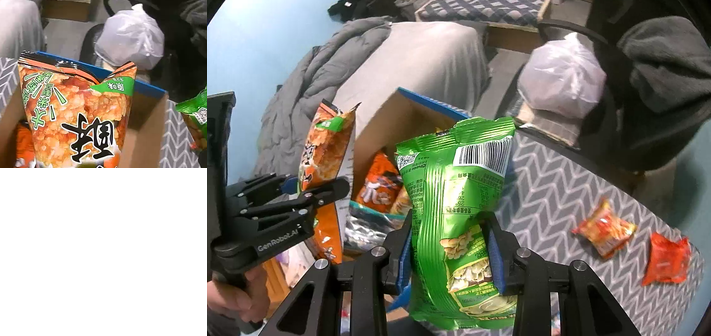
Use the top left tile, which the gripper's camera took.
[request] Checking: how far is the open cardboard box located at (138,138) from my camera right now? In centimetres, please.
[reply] about 31.3 cm
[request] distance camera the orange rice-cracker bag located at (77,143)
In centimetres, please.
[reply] about 7.8 cm
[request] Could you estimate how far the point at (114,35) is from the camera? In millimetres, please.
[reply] about 590 mm
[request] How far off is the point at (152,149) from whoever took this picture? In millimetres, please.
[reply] about 236 mm
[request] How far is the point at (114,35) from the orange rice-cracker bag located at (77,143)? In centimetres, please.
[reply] about 55.4 cm
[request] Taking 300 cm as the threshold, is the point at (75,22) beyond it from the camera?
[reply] no
